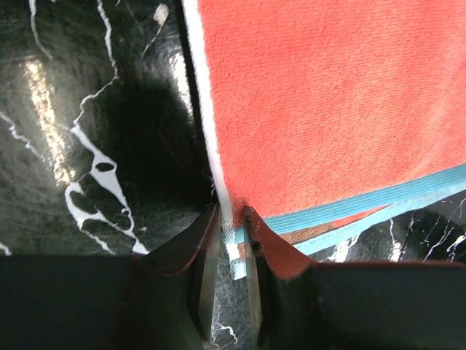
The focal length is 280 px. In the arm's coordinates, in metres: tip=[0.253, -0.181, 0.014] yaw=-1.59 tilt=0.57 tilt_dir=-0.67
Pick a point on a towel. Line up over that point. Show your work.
Towel: pixel (332, 101)
Where the gripper would land: (230, 214)
Error right in the image ~ 0.054 m
Error up in the image ~ 0.055 m
Image right, in the arm's axes = (cos(yaw), sin(yaw)) = (cos(-1.59), sin(-1.59)) = (-0.019, -1.000)
Image up, in the arm's axes = (-sin(yaw), cos(yaw)) = (1.000, -0.019)
Move = error right * image right + error up * image up = 0.054 * (-0.019, -1.000) + 0.055 * (1.000, -0.019) = (0.054, -0.055) m
Target = tip + move = (0.253, -0.181) + (0.054, -0.055) = (0.307, -0.236) m
Distance to move = sqrt(0.054**2 + (-0.055)**2) = 0.077 m
Lined up before the move (within 0.02 m)? 0.077 >= 0.02, so no
